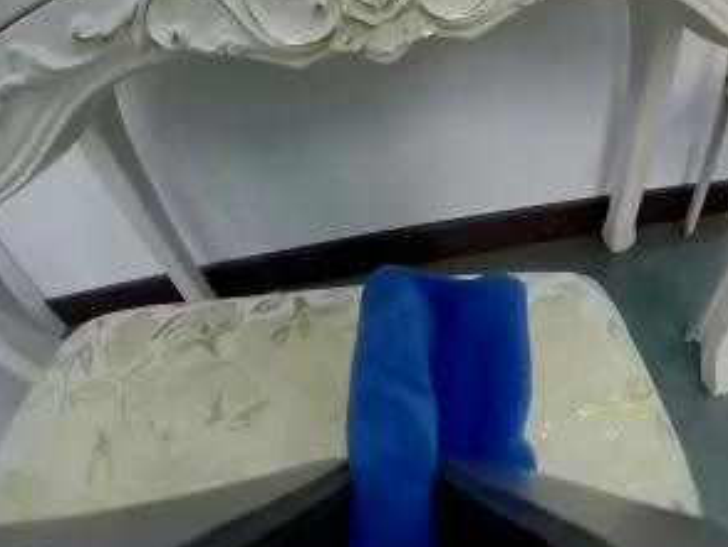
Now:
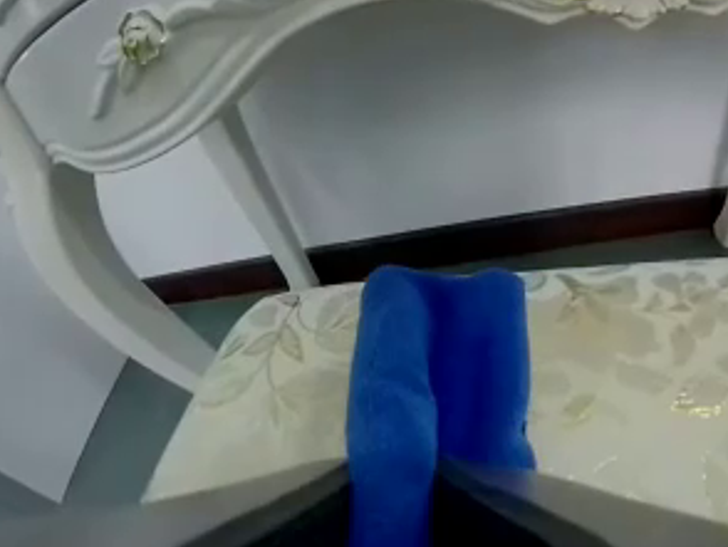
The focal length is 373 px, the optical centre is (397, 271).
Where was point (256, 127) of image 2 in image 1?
[148, 150]
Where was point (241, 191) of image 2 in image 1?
[132, 214]
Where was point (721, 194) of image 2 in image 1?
[605, 201]
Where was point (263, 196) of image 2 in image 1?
[154, 218]
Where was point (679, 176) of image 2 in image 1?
[565, 185]
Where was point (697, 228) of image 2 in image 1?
[586, 235]
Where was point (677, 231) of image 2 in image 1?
[566, 238]
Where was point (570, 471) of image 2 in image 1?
[228, 464]
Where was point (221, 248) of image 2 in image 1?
[118, 268]
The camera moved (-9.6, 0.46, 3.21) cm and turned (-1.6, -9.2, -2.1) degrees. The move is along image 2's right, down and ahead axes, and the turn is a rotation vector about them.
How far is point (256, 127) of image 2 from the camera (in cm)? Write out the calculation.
In image 1: (148, 150)
Lens distortion: too large to triangulate
Depth ≈ 63.4 cm
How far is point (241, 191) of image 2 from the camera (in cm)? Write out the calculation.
In image 1: (132, 214)
Lens distortion: too large to triangulate
Depth ≈ 60.1 cm
